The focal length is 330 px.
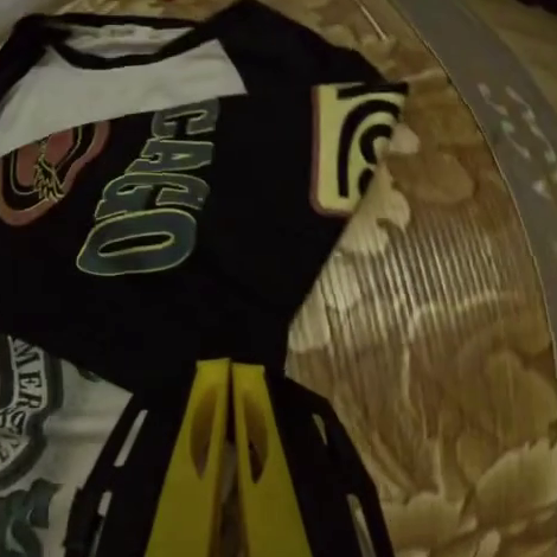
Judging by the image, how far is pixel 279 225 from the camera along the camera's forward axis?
0.666ft

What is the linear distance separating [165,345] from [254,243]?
0.08 metres

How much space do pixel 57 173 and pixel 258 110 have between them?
16.1 cm

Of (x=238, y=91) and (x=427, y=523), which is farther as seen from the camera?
(x=238, y=91)

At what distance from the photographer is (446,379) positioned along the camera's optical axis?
0.565 feet

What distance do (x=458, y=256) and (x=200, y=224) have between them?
15.8 centimetres

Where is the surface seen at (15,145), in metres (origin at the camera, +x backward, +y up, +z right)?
(-0.247, 0.144, -0.234)

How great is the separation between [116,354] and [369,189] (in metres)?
0.19

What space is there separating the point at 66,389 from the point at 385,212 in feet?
0.76

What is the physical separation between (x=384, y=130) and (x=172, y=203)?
14.9cm

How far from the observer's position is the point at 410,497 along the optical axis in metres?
0.15

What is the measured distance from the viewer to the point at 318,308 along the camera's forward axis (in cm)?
18.8

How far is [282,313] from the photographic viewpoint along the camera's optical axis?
0.19m

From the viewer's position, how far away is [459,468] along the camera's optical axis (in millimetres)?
156

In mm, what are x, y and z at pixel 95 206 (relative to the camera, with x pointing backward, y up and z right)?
(-216, 57, -126)

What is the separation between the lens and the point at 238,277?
0.20m

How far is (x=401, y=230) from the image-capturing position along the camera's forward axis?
200 millimetres

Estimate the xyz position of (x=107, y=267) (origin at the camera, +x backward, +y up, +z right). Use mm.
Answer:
(-201, 12, -110)

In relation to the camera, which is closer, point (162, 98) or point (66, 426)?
point (66, 426)

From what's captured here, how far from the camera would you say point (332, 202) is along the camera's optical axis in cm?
20.6
